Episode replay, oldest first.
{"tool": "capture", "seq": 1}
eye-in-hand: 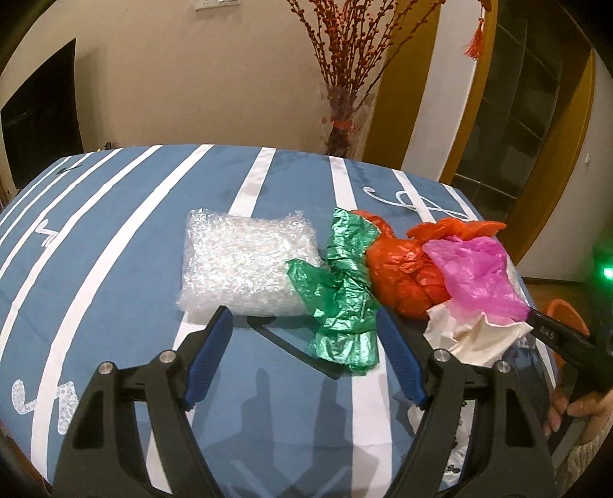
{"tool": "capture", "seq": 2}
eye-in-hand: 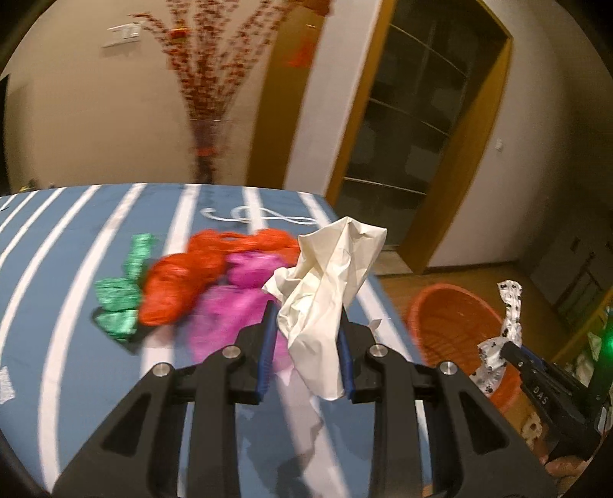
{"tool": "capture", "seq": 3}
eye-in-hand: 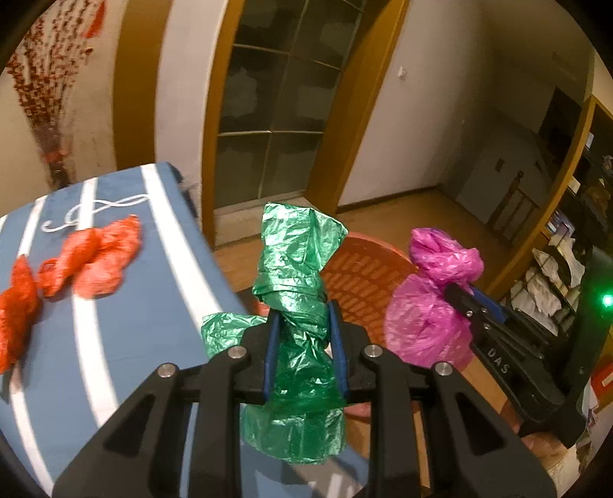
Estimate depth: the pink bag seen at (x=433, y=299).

6.7 in

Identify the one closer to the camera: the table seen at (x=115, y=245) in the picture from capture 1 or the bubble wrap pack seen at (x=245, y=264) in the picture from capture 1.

the bubble wrap pack

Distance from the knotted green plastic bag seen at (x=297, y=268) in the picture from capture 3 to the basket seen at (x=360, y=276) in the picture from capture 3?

13.0 in

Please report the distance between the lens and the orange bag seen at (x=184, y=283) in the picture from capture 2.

8.5 in

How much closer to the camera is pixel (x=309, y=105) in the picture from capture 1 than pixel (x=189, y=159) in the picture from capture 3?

4.7 in

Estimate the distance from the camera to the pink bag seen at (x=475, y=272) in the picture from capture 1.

5.2 in

